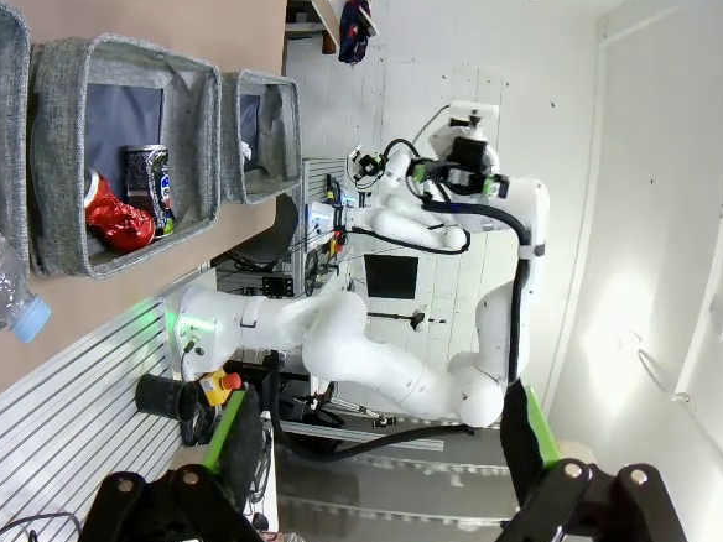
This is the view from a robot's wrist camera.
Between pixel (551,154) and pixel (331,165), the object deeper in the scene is pixel (551,154).
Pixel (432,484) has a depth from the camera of 3.49 metres.
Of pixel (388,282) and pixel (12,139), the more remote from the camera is pixel (388,282).
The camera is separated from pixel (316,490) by 3.33 metres.
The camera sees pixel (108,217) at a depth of 0.41 metres.
